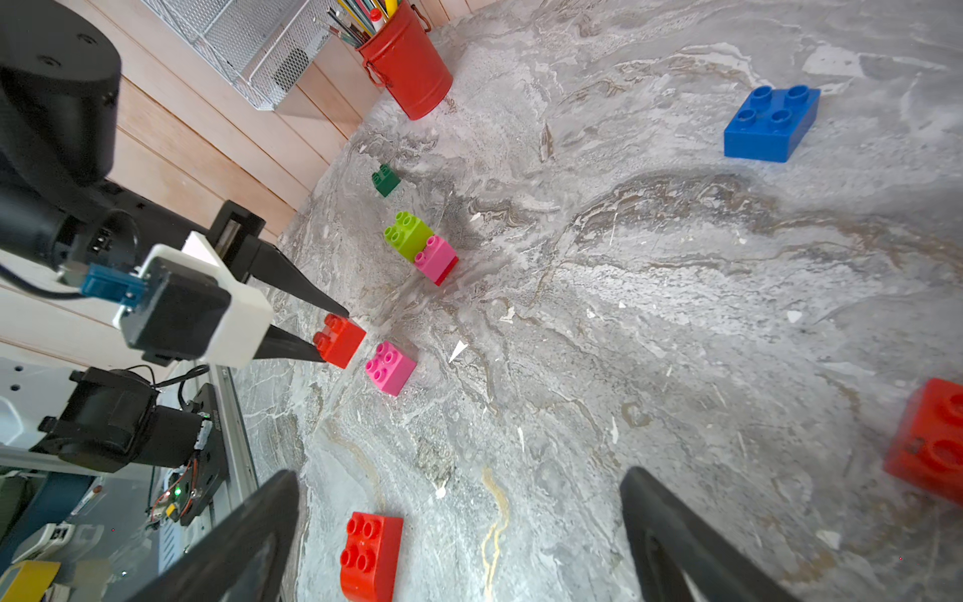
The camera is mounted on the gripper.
From the middle of the image, which direction, right or left, should a sideways sweep go so that it meets the blue brick near (774, 118) on its way to the border? right
In a Ken Burns effect going from the pink brick near (389, 368) to the blue brick near (774, 118), does the view drift right or left? right
If this image were a map with north pointing down, which of the pink brick near (389, 368) or the blue brick near (774, 118) would lie further north? the pink brick
